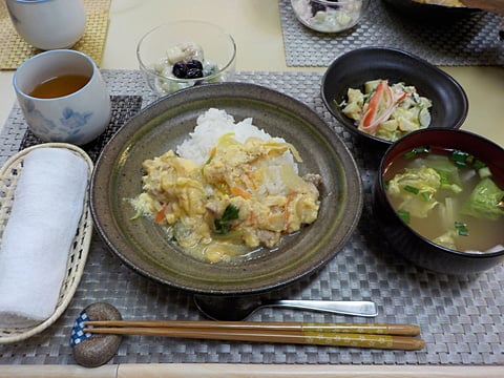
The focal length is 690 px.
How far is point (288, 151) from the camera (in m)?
0.59
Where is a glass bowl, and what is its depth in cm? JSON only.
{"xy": [182, 55], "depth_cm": 68.0}
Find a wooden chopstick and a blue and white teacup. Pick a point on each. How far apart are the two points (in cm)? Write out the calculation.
Wooden chopstick: at (260, 333), depth ≈ 49.6 cm
Blue and white teacup: at (66, 107), depth ≈ 57.2 cm
Gap in the image plane ≈ 23.4 cm
Depth gap = 57.2 − 49.6 = 7.6 cm
Total distance = √(gap in the image plane² + depth gap²) = √(23.4² + 7.6²) = 24.6 cm
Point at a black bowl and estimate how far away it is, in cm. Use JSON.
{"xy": [395, 72], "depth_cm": 67.3}
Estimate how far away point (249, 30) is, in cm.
76.8
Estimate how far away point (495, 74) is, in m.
0.73
